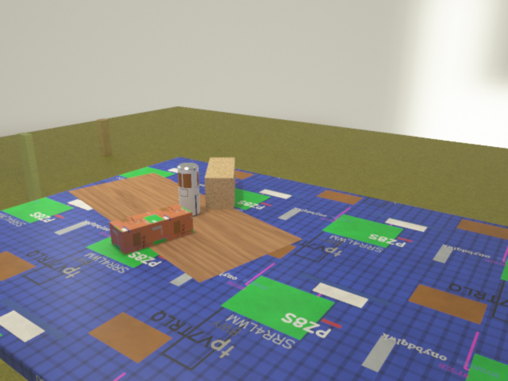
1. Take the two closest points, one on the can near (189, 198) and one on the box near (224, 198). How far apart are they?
0.9 inches
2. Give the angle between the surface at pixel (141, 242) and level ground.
90 degrees
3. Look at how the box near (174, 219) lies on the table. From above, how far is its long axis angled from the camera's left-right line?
40 degrees
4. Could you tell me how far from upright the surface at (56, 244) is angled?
90 degrees
